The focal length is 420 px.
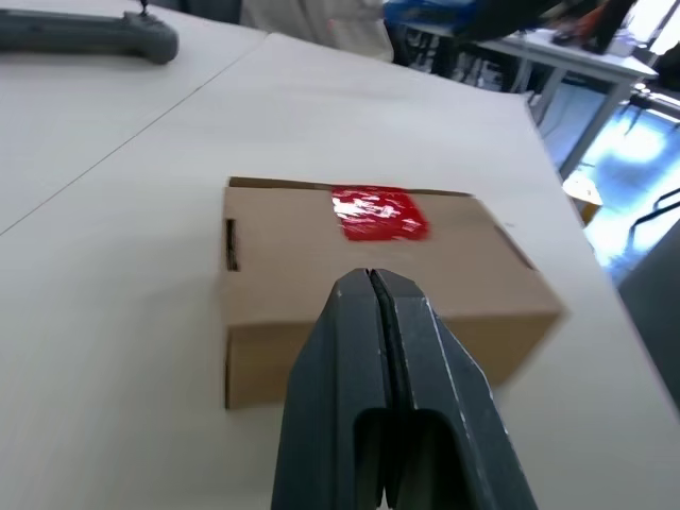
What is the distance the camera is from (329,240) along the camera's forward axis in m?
0.192

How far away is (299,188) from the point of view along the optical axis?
223mm

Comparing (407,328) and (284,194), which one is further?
(284,194)

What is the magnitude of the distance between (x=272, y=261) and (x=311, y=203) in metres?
0.050

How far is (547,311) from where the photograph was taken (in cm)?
18.3

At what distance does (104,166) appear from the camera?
325 mm

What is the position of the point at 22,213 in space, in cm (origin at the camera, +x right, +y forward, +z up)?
(-20.6, 26.9, 2.8)

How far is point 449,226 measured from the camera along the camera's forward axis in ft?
0.727

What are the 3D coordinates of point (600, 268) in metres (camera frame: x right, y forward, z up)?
(0.214, 0.340, -0.010)

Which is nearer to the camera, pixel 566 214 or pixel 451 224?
pixel 451 224

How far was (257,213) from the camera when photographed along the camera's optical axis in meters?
0.199

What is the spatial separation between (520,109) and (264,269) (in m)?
0.621

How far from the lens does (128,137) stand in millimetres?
365

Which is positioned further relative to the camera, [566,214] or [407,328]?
[566,214]

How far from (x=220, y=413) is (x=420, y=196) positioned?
6.06 inches

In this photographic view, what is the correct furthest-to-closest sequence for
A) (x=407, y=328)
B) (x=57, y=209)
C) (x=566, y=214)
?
(x=566, y=214) → (x=57, y=209) → (x=407, y=328)

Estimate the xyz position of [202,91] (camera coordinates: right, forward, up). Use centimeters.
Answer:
(-15.6, 47.3, 18.8)

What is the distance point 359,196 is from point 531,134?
0.440 m

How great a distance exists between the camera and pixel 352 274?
0.088 m

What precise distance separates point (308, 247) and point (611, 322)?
0.766ft

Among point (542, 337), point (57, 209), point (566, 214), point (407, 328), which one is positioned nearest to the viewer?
point (407, 328)

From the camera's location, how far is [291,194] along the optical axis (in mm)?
215

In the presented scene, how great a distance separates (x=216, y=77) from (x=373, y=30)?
504 mm
